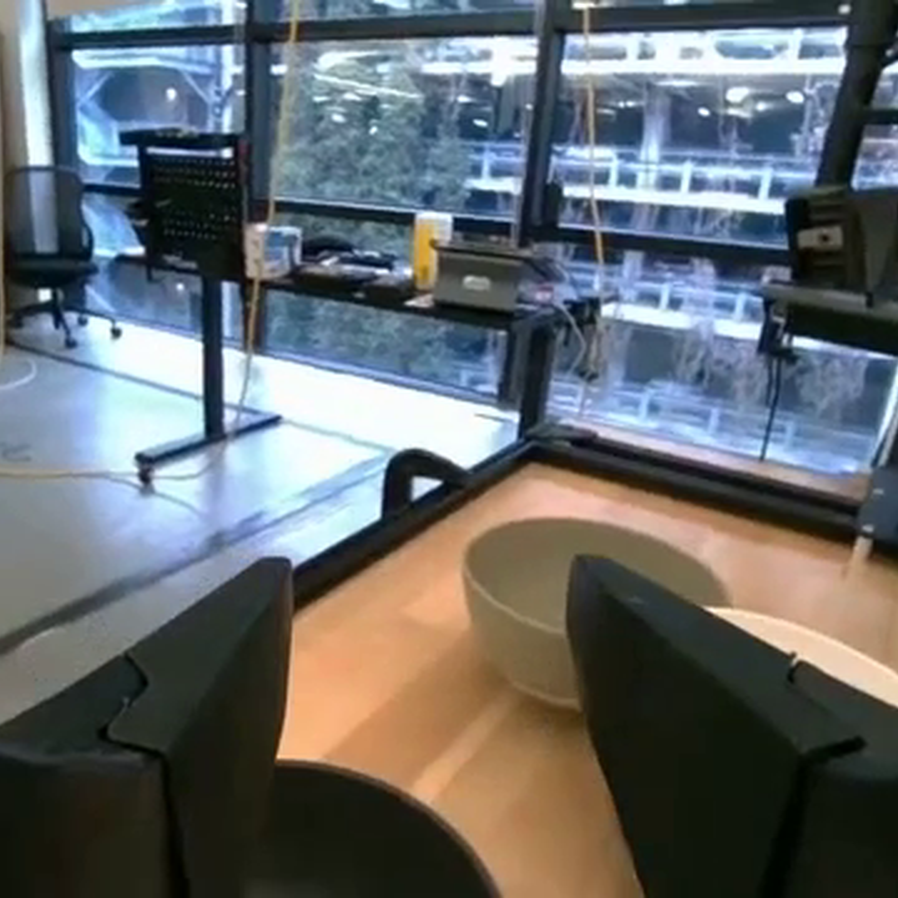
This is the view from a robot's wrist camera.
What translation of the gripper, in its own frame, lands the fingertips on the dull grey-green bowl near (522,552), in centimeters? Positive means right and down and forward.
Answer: 9.3, 18.1, 37.4
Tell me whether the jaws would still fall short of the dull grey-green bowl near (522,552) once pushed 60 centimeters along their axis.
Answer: no
